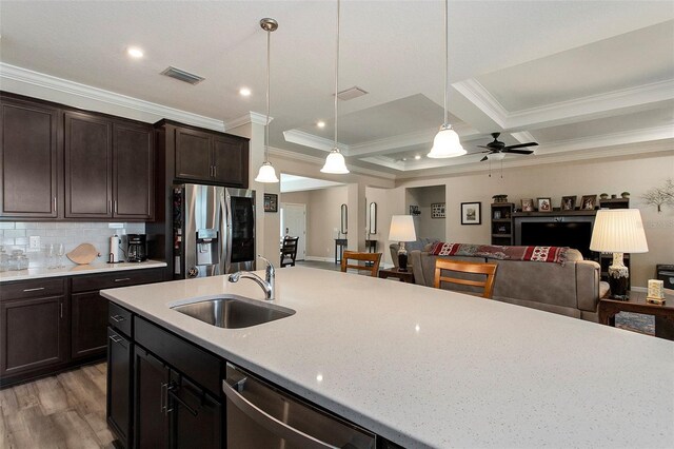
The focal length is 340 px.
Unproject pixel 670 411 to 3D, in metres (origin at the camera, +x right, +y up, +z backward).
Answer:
(0.71, -0.40, -0.71)

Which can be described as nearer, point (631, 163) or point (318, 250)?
point (631, 163)

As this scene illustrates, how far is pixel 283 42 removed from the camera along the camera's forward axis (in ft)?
8.07

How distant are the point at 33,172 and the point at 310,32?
2.59m

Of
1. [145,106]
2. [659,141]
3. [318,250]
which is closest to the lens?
[145,106]

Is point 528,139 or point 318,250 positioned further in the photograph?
point 318,250

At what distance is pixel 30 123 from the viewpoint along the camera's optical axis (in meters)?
2.80

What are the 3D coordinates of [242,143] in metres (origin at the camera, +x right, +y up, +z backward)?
(-1.15, 0.98, -4.08)

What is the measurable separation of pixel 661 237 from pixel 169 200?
24.6ft

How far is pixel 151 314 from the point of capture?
4.79 ft

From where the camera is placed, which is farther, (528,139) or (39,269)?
(528,139)

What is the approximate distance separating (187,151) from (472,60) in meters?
2.87

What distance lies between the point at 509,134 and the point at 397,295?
462cm

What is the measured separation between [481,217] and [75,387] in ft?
24.4

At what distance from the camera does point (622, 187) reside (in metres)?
5.94

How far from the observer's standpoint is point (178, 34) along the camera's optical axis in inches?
92.2

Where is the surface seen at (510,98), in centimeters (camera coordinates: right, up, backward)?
(210, 153, -407)

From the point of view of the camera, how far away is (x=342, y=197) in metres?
10.5

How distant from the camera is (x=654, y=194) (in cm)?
568

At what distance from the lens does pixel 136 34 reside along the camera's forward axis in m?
2.34

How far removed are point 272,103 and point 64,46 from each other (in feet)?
5.76

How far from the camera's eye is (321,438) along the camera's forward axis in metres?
0.80

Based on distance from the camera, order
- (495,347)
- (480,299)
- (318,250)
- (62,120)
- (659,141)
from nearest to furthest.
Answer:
(495,347) < (480,299) < (62,120) < (659,141) < (318,250)
